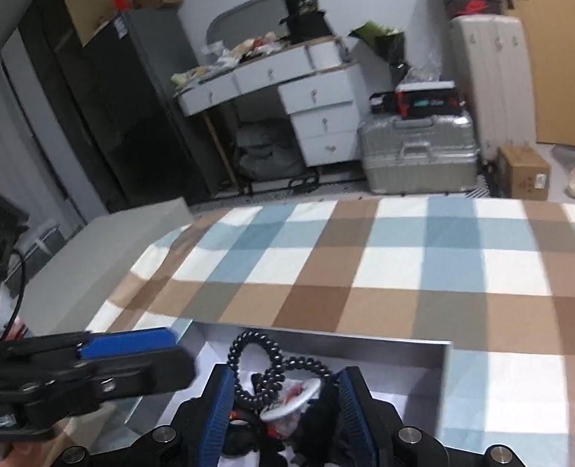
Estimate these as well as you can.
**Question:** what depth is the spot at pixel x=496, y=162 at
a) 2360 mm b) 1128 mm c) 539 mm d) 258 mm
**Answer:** b) 1128 mm

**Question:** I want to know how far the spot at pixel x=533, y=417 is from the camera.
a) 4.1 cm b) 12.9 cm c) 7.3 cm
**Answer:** b) 12.9 cm

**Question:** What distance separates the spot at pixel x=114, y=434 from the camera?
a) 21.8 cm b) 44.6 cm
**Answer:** a) 21.8 cm

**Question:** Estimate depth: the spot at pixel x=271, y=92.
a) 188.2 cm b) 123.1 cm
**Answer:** a) 188.2 cm

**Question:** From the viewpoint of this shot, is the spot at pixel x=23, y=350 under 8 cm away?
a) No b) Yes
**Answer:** a) No

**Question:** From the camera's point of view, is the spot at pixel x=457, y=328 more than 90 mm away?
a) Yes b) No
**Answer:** a) Yes

